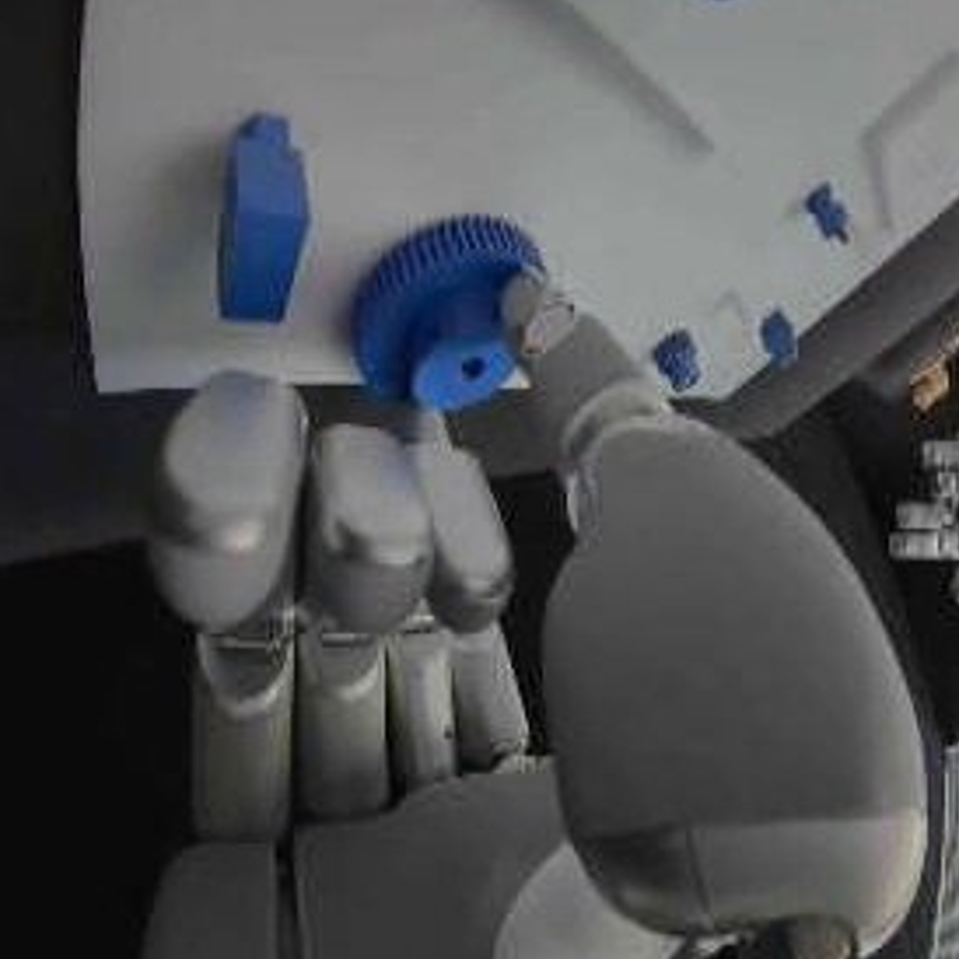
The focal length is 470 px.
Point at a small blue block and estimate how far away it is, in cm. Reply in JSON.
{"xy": [264, 215], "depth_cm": 6.0}
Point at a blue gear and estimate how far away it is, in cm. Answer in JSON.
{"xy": [442, 309], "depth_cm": 12.0}
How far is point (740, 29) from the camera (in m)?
0.085
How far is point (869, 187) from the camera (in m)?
0.170
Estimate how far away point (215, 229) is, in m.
0.082
